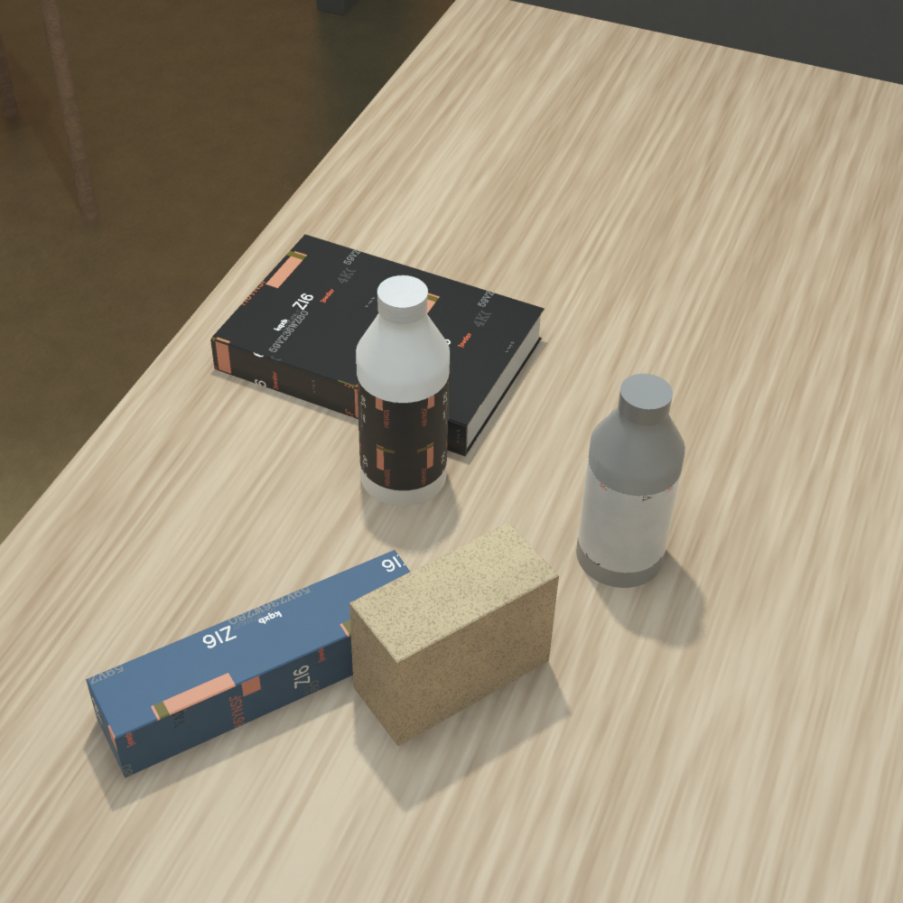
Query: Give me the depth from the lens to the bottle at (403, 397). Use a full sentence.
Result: As far as I can tell, the bottle at (403, 397) is 0.860 m from the camera.
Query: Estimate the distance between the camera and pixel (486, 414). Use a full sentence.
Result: The estimated depth of pixel (486, 414) from the camera is 0.985 m.
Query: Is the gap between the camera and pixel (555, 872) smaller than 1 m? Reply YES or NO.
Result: YES
